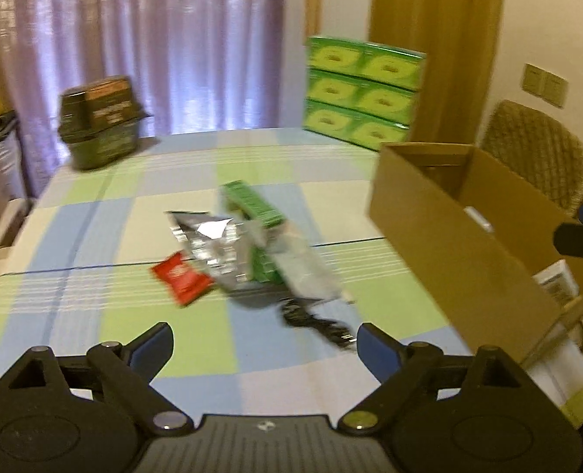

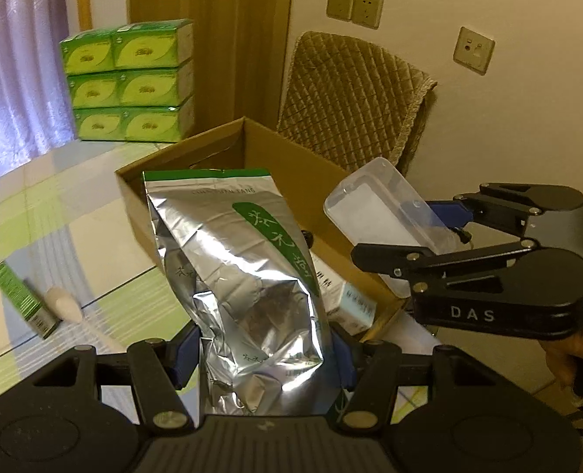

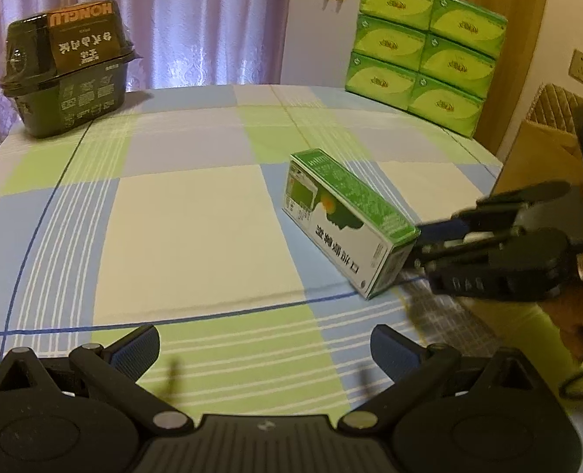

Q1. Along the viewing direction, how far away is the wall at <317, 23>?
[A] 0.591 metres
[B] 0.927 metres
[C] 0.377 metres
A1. B

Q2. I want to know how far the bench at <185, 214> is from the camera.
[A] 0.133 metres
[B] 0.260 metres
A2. B

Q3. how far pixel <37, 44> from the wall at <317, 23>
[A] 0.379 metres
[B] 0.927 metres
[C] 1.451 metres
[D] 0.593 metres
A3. B

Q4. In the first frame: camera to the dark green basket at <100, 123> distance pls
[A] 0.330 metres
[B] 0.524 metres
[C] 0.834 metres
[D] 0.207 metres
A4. B

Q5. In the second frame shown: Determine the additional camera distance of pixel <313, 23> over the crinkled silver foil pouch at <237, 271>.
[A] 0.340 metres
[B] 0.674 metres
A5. B

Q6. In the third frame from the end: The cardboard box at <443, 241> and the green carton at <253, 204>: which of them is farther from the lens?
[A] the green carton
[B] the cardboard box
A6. A

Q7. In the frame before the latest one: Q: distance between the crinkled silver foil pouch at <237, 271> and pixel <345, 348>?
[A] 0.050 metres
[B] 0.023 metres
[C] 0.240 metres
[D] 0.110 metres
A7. A

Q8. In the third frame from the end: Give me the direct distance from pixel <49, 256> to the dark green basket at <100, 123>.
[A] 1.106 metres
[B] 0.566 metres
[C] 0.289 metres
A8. C

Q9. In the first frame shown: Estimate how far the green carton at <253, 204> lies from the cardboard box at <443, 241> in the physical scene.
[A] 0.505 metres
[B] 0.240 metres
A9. B

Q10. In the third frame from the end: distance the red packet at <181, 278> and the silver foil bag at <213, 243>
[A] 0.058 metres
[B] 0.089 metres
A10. A

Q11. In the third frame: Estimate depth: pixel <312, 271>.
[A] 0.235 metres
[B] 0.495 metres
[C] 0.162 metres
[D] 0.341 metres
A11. A

